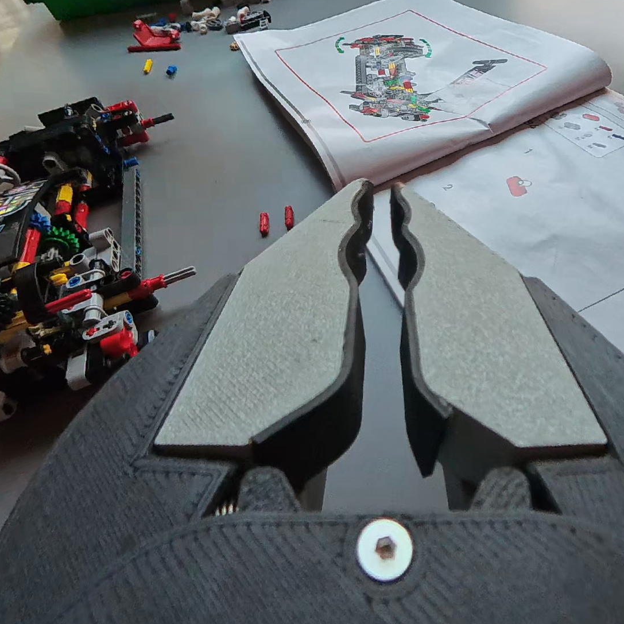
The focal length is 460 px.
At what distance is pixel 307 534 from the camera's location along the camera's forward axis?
5.7cm

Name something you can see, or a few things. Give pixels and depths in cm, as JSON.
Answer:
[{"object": "grey table", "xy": [214, 158], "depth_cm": 32.1}, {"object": "open white paper instruction booklet", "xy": [427, 93], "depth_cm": 28.6}]

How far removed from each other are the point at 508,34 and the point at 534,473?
0.349 m

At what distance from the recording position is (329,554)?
5.5 centimetres

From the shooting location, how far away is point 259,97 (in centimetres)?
35.8

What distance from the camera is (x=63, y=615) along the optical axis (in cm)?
5.5

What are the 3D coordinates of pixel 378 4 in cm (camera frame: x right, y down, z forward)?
(6.5, -30.5, 40.4)

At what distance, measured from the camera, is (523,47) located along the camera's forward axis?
277 mm

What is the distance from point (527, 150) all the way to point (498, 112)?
0.102 ft

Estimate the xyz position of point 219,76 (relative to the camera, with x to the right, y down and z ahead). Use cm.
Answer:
(-8.1, -21.4, 39.8)

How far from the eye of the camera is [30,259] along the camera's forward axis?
0.778 feet

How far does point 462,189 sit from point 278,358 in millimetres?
194

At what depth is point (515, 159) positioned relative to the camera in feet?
0.782

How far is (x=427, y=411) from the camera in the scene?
7.3 centimetres

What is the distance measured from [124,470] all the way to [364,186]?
8.8 cm
